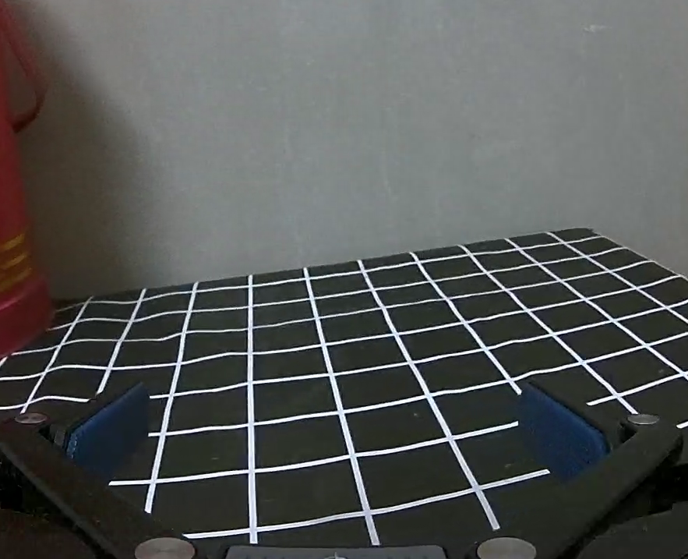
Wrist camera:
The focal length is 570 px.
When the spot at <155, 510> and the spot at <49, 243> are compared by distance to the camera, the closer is the spot at <155, 510>.
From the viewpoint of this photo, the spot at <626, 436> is 3 inches away.
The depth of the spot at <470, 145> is 20 inches.
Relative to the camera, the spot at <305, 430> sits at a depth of 11 inches.
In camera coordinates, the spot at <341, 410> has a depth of 12 inches.
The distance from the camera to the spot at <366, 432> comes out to 11 inches.
